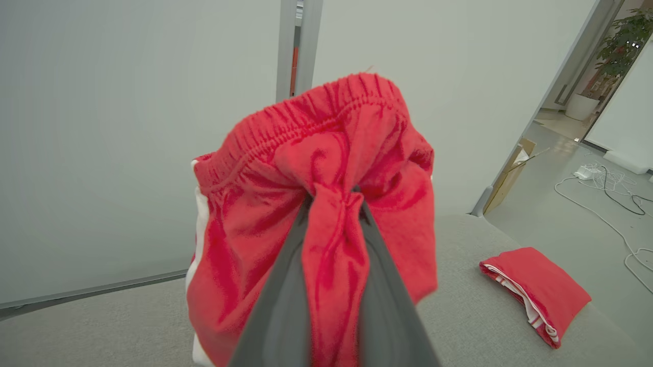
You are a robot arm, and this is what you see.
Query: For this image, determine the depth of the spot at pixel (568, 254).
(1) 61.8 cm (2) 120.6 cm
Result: 2
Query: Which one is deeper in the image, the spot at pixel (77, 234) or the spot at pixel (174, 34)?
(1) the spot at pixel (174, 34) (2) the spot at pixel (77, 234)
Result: 2
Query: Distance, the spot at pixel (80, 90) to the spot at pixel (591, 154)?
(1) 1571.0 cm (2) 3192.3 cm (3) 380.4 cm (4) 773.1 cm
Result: 3
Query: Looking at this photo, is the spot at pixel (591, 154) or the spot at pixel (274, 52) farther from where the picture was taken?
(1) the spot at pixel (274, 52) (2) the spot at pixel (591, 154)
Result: 2
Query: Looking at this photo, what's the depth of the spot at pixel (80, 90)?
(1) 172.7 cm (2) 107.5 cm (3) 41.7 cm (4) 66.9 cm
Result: 3
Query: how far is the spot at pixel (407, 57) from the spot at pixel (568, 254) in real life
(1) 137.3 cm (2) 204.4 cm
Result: 1
